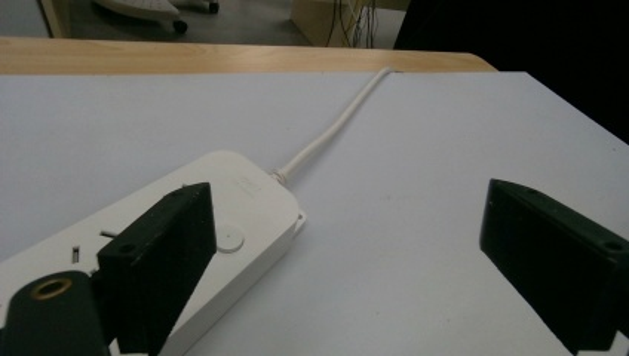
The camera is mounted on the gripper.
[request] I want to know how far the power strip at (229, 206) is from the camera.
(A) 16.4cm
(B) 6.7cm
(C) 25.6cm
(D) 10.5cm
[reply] (A)
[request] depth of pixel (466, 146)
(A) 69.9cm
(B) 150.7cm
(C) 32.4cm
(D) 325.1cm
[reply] (C)
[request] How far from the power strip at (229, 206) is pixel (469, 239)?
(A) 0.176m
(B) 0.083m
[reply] (A)
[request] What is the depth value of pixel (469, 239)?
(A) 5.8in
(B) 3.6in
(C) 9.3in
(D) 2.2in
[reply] (C)
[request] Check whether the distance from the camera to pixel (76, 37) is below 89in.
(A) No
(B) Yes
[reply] (B)
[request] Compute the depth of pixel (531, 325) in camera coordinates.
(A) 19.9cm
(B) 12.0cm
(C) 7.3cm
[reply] (A)
